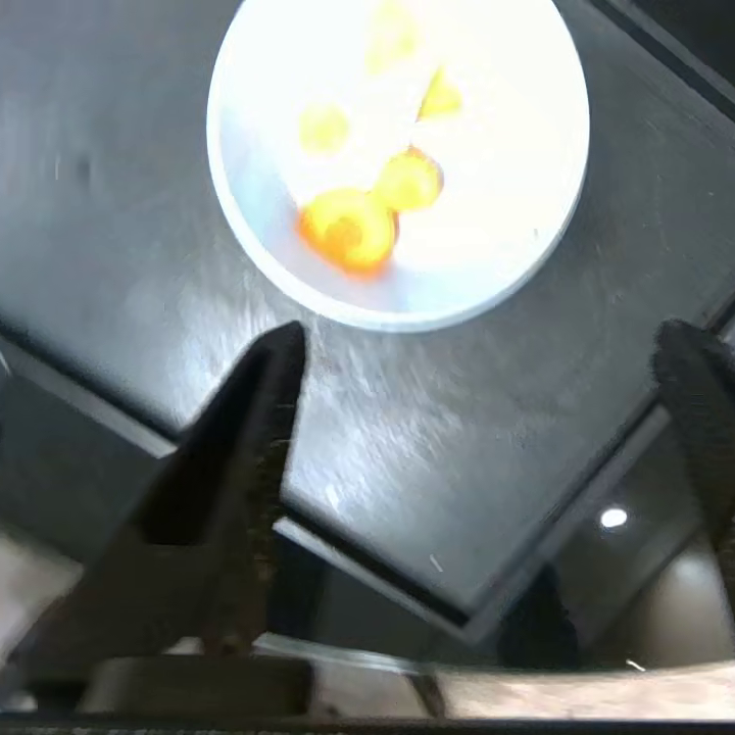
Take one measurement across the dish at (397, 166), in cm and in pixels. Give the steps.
Physical size ~ 12.2 cm
Edge pixels: (209, 166), (586, 166)
Size in pixels = 586 - 209 = 377 px
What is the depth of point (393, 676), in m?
0.318
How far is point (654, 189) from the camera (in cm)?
25.9
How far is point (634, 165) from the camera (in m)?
0.256
